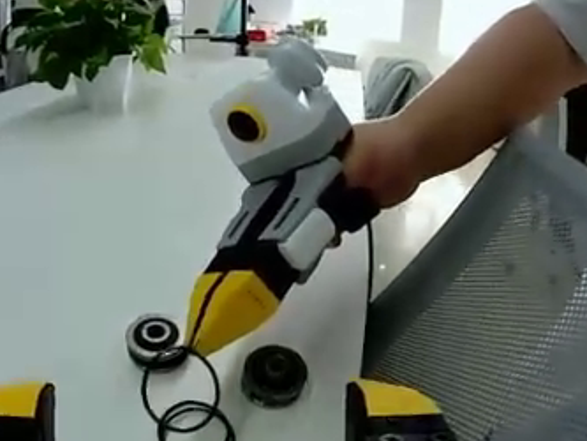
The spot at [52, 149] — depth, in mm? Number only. 533
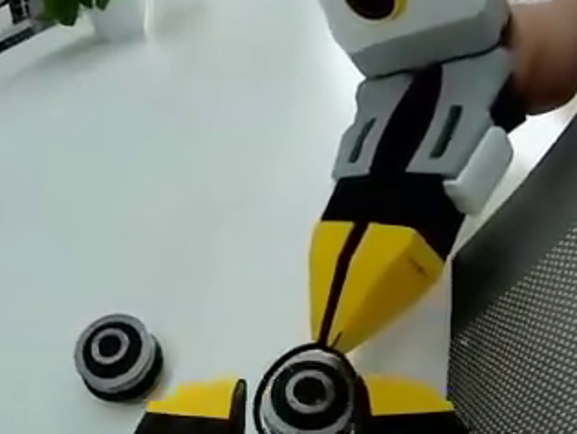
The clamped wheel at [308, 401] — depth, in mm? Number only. 143
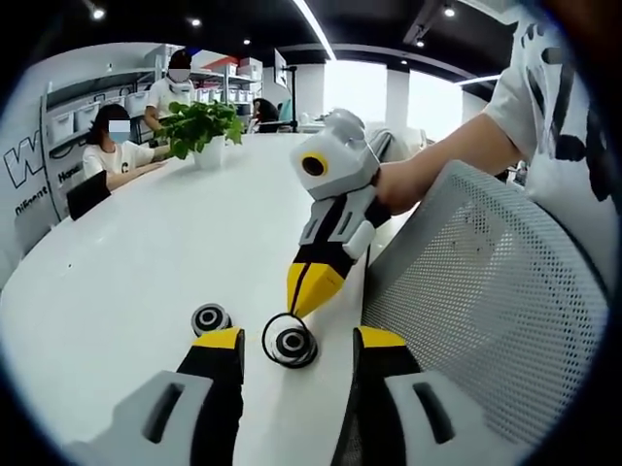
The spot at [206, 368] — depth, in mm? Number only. 65
